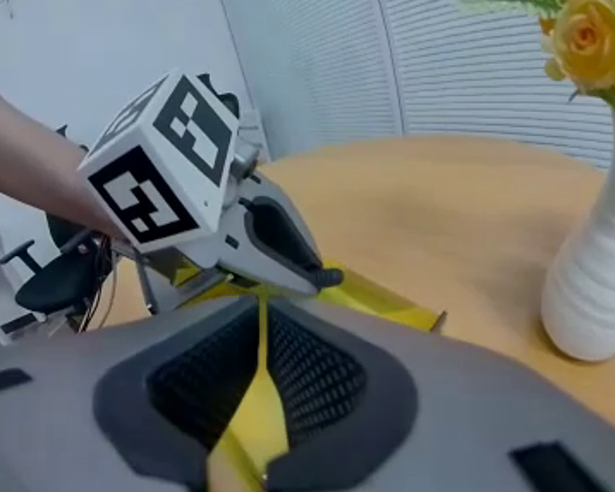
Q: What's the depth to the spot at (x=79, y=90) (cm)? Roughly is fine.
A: Approx. 101 cm
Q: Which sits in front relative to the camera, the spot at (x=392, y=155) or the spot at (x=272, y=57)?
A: The spot at (x=392, y=155)
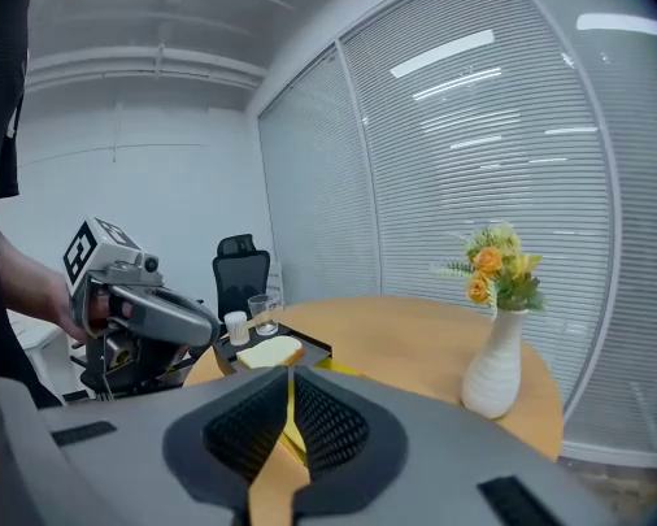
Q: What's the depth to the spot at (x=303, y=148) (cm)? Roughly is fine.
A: Approx. 136 cm
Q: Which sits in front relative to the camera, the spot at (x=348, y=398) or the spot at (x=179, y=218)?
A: The spot at (x=348, y=398)
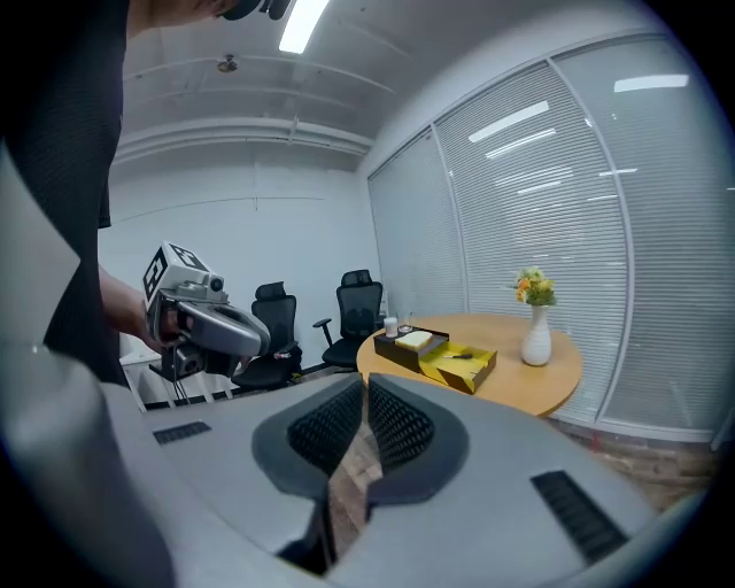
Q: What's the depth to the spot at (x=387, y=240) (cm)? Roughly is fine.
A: Approx. 196 cm
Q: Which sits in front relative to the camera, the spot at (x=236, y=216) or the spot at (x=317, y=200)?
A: The spot at (x=236, y=216)
